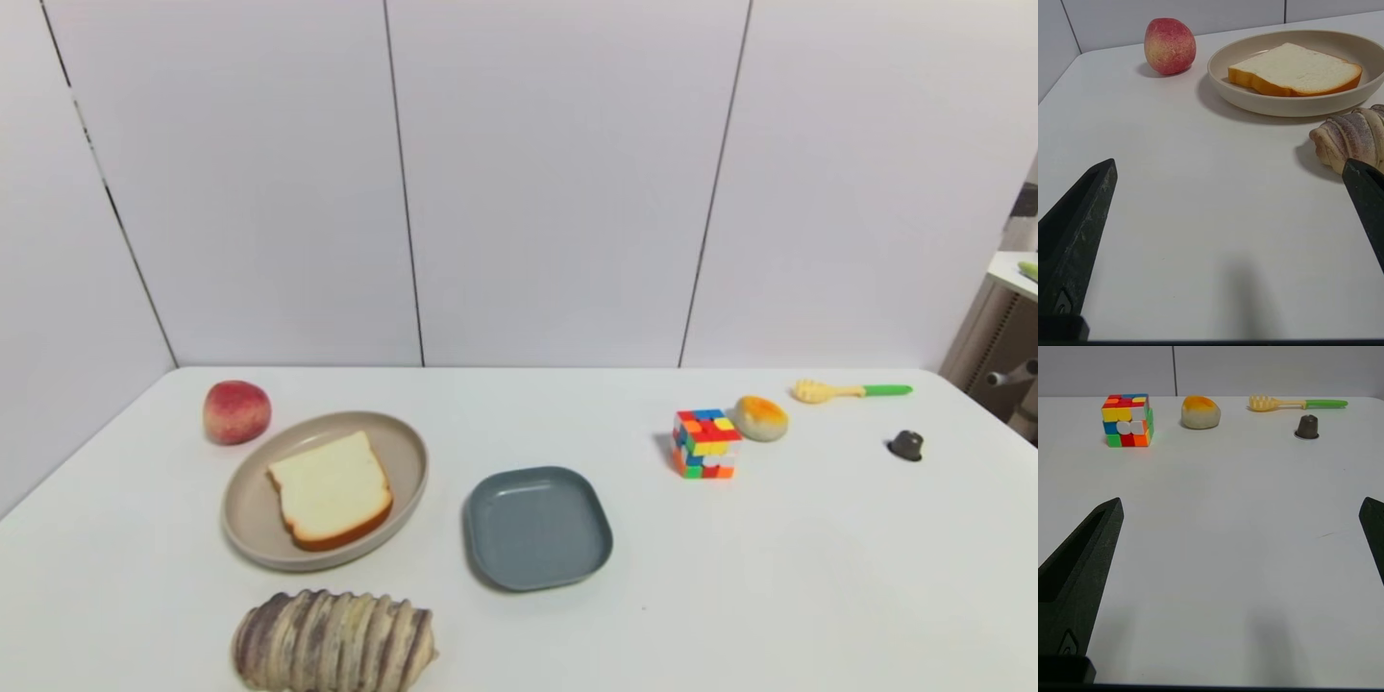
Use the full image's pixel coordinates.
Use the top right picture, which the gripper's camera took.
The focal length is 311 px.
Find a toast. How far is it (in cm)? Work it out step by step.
Location: (1295, 70)
Opposite edges: (1228, 69), (1362, 69)
Span in pixels = 1362 − 1228 = 134 px
Real span ≈ 15.4 cm
Depth = focal length × real span ÷ span in pixels = 311 × 15.4 ÷ 134 = 35.7 cm
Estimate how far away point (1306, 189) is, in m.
0.250
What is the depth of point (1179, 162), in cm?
30.0
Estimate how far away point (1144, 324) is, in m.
0.185
